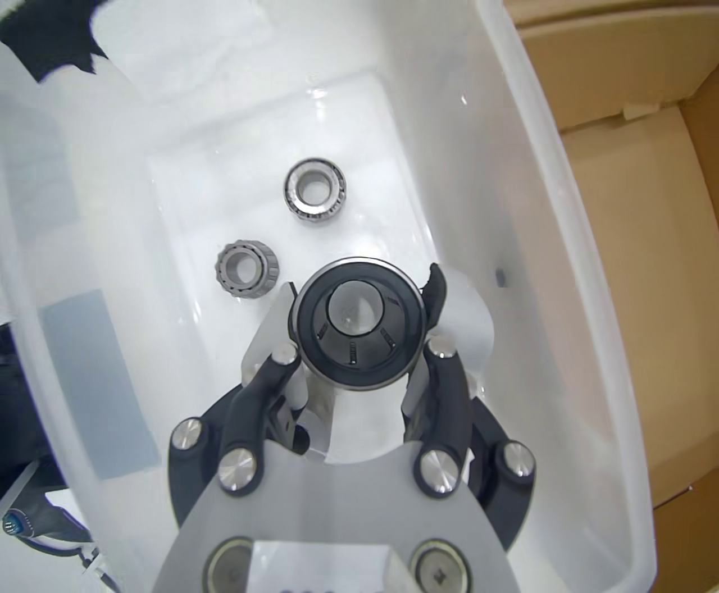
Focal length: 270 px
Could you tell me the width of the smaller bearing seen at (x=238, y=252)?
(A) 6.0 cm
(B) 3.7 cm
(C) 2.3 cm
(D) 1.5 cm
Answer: (B) 3.7 cm
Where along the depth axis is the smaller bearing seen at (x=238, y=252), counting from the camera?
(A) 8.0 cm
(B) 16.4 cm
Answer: (B) 16.4 cm
